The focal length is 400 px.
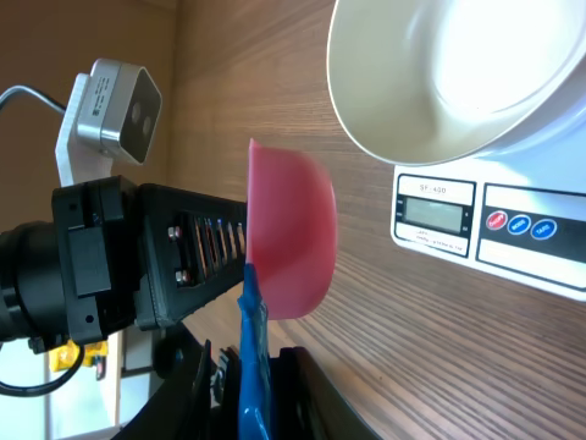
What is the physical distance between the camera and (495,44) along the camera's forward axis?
25.7 cm

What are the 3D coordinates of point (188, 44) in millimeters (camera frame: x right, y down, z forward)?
(-218, -365, 802)

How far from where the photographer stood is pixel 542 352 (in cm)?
27.6

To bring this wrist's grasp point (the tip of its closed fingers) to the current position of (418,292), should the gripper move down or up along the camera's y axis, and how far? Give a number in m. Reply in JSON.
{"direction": "down", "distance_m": 0.028}

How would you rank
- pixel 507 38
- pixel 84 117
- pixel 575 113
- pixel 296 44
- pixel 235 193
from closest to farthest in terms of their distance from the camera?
1. pixel 84 117
2. pixel 575 113
3. pixel 507 38
4. pixel 296 44
5. pixel 235 193

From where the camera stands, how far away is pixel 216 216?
18.4 centimetres

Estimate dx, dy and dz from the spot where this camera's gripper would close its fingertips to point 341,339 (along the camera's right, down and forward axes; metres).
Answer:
(0.061, 0.094, 0.341)

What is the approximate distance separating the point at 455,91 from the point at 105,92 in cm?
22.4

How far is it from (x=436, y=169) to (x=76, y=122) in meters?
0.248

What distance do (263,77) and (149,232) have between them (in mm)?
439

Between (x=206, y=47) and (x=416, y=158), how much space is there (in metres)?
0.604

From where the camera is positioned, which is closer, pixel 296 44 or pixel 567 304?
pixel 567 304

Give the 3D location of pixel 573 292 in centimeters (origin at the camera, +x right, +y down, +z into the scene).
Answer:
(16.1, 4.2, 24.7)

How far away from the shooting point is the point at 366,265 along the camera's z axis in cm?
40.3

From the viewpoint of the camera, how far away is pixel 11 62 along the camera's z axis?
71.1cm

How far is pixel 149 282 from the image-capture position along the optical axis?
17.3 cm

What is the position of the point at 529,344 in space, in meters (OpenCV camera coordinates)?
(0.157, 0.083, 0.283)

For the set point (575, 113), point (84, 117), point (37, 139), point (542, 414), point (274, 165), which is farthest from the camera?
point (37, 139)

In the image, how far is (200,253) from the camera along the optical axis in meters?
0.181

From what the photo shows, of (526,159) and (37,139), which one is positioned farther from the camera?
(37,139)

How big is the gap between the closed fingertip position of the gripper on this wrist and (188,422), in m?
0.030

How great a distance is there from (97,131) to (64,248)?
0.060 m

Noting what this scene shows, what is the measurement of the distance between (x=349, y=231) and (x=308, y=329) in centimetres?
14.0

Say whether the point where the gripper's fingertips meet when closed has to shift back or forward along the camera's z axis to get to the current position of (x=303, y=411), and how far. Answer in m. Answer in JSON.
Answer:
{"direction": "back", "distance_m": 0.022}

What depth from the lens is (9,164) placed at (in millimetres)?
741

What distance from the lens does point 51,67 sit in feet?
2.462

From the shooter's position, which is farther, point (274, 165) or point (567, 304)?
point (567, 304)
